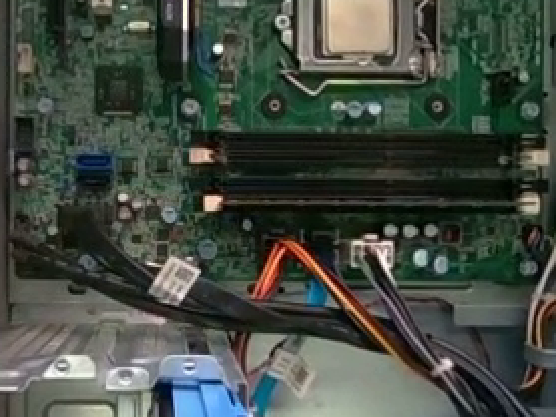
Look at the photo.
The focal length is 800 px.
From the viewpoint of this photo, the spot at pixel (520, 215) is three hundred eighty-five millimetres away.
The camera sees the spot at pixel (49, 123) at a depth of three hundred fifty-three millimetres.
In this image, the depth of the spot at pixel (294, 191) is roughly three hundred fifty-nine millimetres.
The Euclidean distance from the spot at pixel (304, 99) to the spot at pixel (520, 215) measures one hundred fourteen millimetres.
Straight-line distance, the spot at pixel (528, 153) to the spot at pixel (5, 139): two hundred thirty-two millimetres.
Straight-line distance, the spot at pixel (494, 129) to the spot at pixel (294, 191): ninety-nine millimetres.
